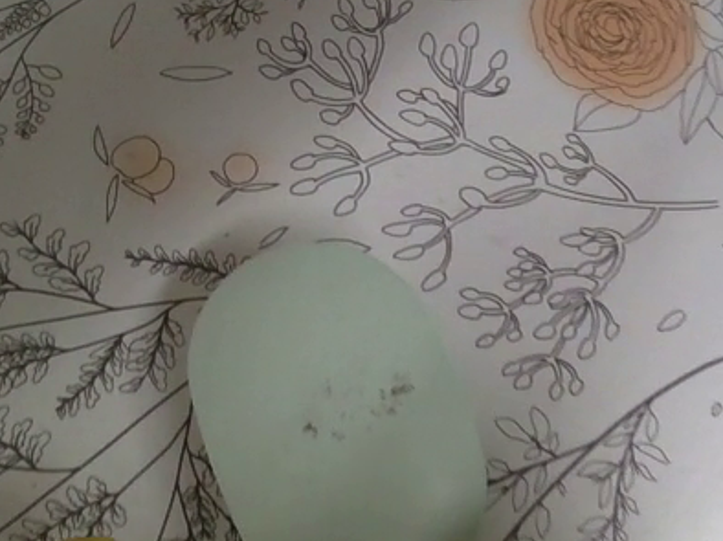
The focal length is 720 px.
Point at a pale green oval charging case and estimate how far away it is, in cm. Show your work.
Pixel: (338, 422)
Endpoints: (216, 473), (458, 379)
Size in pixels = sqrt((458 - 216)^2 + (473 - 379)^2) = 260 px
Actual size ≈ 4.0 cm
Distance from the camera = focal length * actual size / size in pixels = 720 * 4.0 / 260 = 11.1 cm
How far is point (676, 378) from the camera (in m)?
0.144
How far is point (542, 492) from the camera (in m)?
0.136
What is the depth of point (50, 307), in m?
0.133
